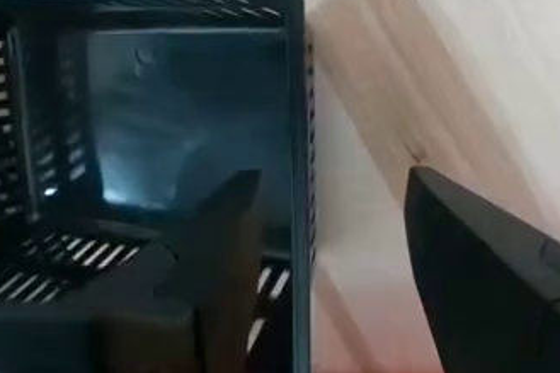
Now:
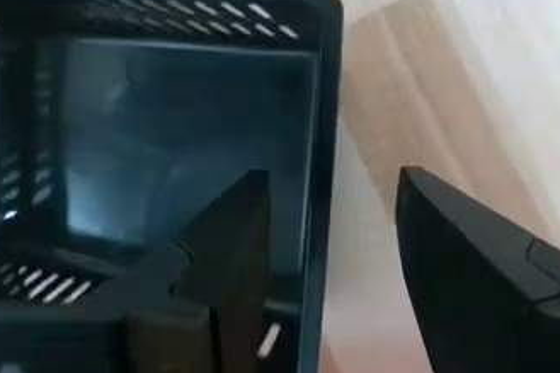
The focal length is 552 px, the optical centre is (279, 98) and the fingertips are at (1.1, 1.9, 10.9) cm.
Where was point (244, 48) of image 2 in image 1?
[237, 28]
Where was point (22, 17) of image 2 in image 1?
[40, 17]
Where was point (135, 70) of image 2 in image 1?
[145, 55]
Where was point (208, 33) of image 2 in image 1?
[203, 17]
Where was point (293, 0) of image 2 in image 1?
out of view
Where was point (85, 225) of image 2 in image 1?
[118, 196]
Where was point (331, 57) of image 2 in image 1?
[297, 37]
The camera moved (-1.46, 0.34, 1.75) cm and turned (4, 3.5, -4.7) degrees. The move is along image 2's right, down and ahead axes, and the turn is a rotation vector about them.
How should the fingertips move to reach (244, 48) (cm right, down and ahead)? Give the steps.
In image 1: (237, 28)
Lens distortion: small
With the camera's turn undone = (237, 28) rotated by (-4, -3.5, 4.7) degrees = (208, 62)
Disparity in x = 208 - 244 = -36 px
Pixels from centre = 208 - 279 = -71 px
Depth = (focal length × move right - pixels from centre × move ahead) / disparity = (552 × (-1.46) - (-71) × 1.75) / (-36) = (-805.92 - (-124.25)) / (-36) = -681.67 / (-36) = 18.9 cm
Right of the camera = (x - centre x) × depth / focal length = (244 - 279) × 18.9 / 552 = -1.2 cm
Down from the camera = (y - centre y) × depth / focal length = (48 - 98) × 18.9 / 552 = -1.7 cm
Offset = (right, down, depth) - fingertips = (-1.2, -1.7, 18.9) - (1.1, 1.9, 10.9) = (-2.3, -3.6, 8.0) cm
Between the fingers? no
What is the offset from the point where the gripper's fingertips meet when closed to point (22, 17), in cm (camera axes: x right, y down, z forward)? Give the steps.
In image 1: (40, 17)
Lens distortion: small
With the camera's turn undone = (40, 17) rotated by (-4, -3.5, 4.7) degrees = (7, 33)
Disparity in y = 33 - 17 = 16 px
Pixels from centre = 33 - 98 = -65 px
Depth = (focal length × move down - pixels from centre × move ahead) / disparity = (552 × 0.34 - (-65) × 1.75) / 16 = (187.68 - (-113.75)) / 16 = 301.43 / 16 = 18.8 cm
Right of the camera = (x - centre x) × depth / focal length = (22 - 279) × 18.8 / 552 = -8.8 cm
Down from the camera = (y - centre y) × depth / focal length = (17 - 98) × 18.8 / 552 = -2.8 cm
Offset = (right, down, depth) - fingertips = (-8.8, -2.8, 18.8) - (1.1, 1.9, 10.9) = (-9.9, -4.7, 7.9) cm
Between the fingers? no
